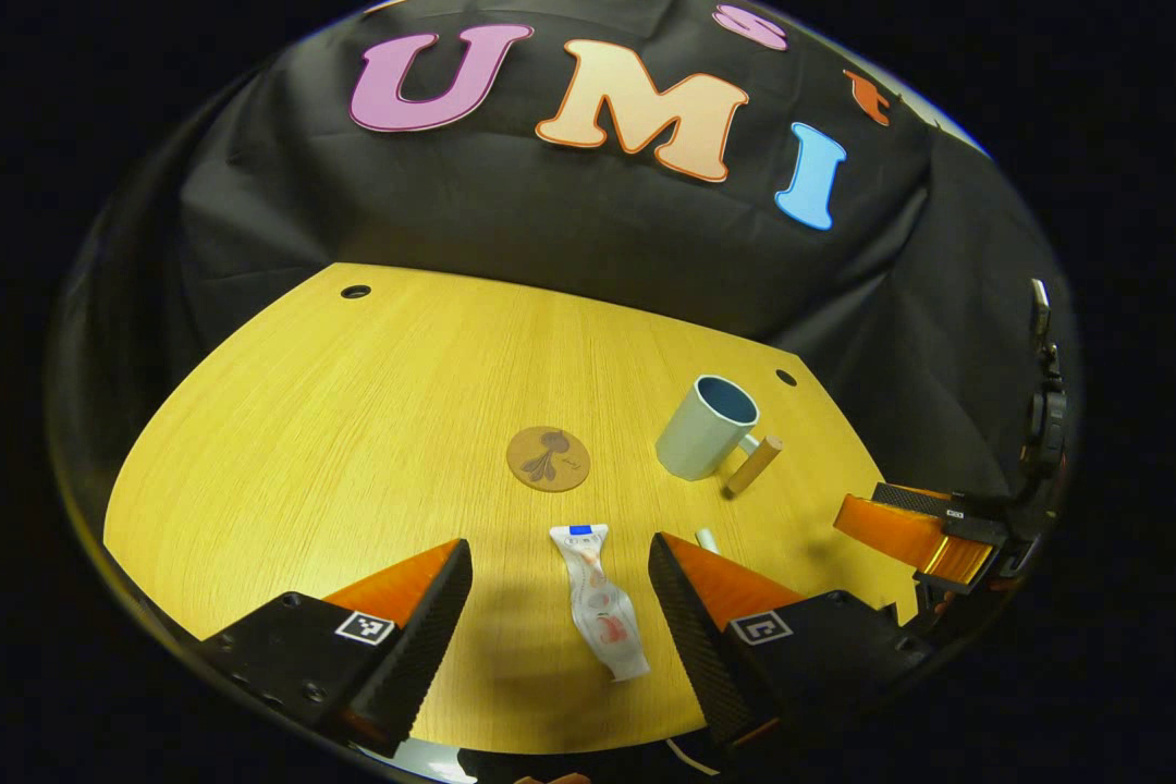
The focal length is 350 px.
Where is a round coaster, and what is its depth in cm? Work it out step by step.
Position in the image: (547, 455)
Edges: (508, 448), (588, 468)
Apparent size = sqrt((588 - 508)^2 + (468 - 448)^2) = 82 px
Actual size: about 8.5 cm
Depth = focal length * actual size / apparent size = 350 * 8.5 / 82 = 36.3 cm
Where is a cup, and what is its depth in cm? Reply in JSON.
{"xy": [717, 415], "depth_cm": 29.8}
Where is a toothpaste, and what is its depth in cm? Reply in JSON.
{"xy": [604, 616], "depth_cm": 21.8}
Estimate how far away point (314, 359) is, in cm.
36.9
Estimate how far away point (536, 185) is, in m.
0.507
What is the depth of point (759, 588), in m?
0.087
